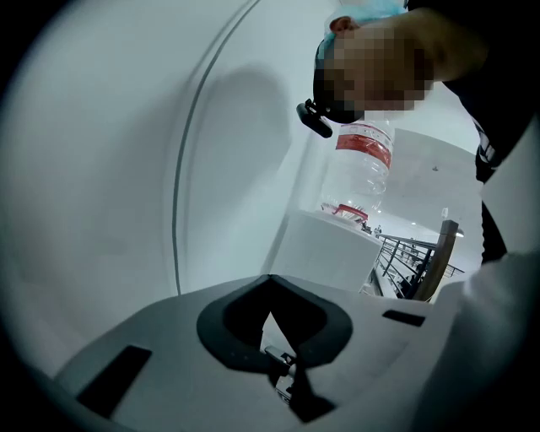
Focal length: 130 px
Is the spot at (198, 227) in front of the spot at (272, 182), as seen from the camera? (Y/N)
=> Y
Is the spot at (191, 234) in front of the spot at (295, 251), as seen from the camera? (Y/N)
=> Y
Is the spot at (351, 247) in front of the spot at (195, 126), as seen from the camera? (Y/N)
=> N
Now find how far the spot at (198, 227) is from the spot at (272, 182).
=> ~18.7 centimeters
